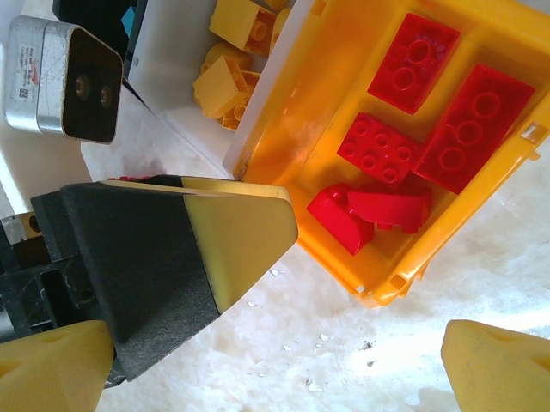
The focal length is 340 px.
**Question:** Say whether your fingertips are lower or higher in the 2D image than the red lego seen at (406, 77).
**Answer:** lower

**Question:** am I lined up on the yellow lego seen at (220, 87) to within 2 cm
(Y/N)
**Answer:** N

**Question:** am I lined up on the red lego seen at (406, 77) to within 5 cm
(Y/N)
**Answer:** N

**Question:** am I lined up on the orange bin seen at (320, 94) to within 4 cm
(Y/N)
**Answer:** N

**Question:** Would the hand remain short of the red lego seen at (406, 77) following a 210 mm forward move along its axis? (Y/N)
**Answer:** N

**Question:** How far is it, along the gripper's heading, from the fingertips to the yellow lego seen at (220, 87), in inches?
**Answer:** 8.0 in

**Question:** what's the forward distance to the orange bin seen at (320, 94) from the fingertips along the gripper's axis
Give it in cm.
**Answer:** 15.7 cm

